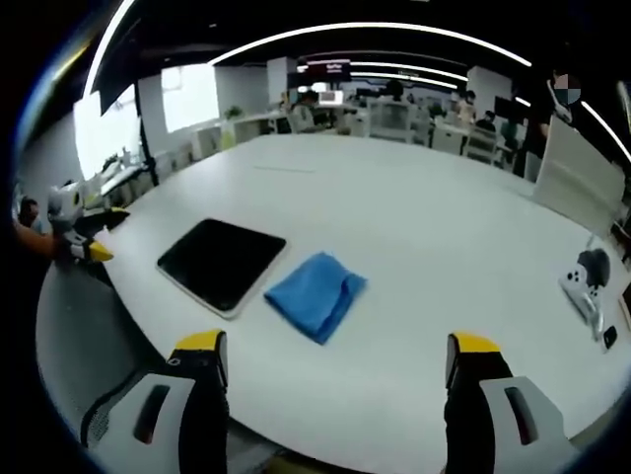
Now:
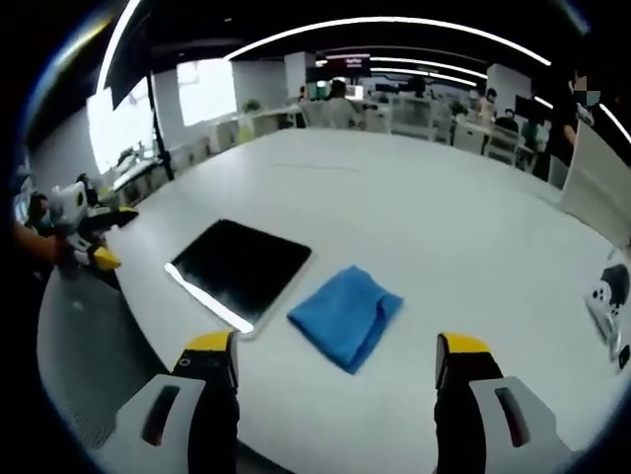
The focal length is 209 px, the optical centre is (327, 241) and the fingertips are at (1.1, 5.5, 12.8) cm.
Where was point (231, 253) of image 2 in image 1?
[215, 247]
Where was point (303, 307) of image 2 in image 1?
[277, 288]
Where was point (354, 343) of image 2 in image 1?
[321, 315]
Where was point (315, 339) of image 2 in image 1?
[288, 313]
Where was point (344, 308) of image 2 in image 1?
[313, 287]
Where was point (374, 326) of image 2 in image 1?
[339, 301]
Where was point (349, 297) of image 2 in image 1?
[317, 278]
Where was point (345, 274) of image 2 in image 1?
[314, 259]
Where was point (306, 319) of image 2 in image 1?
[280, 297]
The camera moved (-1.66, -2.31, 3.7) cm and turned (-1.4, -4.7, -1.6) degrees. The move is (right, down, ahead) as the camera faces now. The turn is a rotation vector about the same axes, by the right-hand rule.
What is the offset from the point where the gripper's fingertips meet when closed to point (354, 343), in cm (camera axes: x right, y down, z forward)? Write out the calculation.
Same point in image 1: (321, 315)
Lens distortion: too large to triangulate
Depth: about 18.5 cm
Right of the camera: about 2.6 cm
Down from the camera: about 9.9 cm
From the fingertips = (right, down, depth) - fingertips = (2.6, 9.9, 18.5) - (1.1, 5.5, 12.8) = (1.5, 4.4, 5.7) cm
Is that point where the fingertips would close? no
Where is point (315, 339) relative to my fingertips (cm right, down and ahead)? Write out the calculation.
Same point in image 1: (288, 313)
Lens distortion: too large to triangulate
Depth: about 19.6 cm
Right of the camera: about -1.2 cm
Down from the camera: about 9.9 cm
From the fingertips = (right, down, depth) - fingertips = (-1.2, 9.9, 19.6) - (1.1, 5.5, 12.8) = (-2.3, 4.4, 6.8) cm
Is that point where the fingertips would close? no
